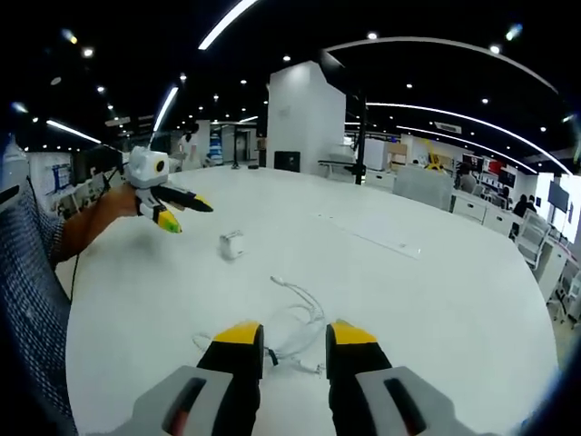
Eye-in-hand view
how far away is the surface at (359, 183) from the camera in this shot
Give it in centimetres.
about 105.9 centimetres

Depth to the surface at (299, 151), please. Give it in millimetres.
about 2864 millimetres

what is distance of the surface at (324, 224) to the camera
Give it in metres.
about 0.456 metres

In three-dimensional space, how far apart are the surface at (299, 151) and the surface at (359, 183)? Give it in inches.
about 81.5 inches

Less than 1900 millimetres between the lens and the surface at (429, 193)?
yes

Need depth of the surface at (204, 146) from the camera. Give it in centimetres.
about 537.8 centimetres

